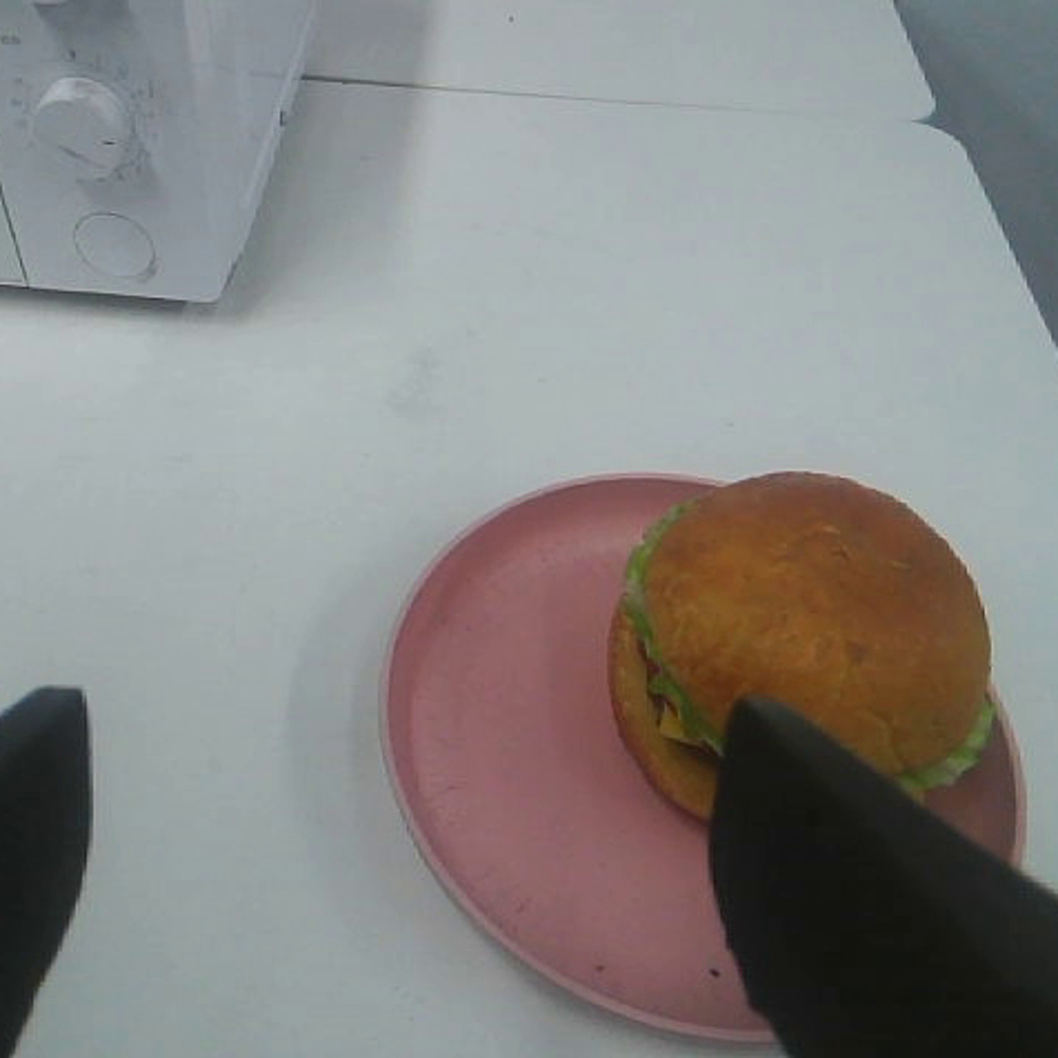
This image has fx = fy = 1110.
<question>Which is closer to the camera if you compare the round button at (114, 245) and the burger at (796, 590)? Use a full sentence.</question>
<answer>Comparing the round button at (114, 245) with the burger at (796, 590), the nearer to the camera is the burger.</answer>
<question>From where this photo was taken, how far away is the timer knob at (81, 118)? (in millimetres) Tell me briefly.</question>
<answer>The depth of the timer knob at (81, 118) is 435 millimetres.</answer>
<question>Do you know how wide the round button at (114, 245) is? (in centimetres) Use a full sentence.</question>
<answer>The estimated width of the round button at (114, 245) is 3.5 centimetres.</answer>
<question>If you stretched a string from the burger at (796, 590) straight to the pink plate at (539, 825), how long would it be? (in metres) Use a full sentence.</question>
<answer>The Euclidean distance from the burger at (796, 590) to the pink plate at (539, 825) measures 0.121 metres.</answer>
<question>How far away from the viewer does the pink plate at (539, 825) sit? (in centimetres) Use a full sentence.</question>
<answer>The range from the camera to the pink plate at (539, 825) is 37.1 centimetres.</answer>
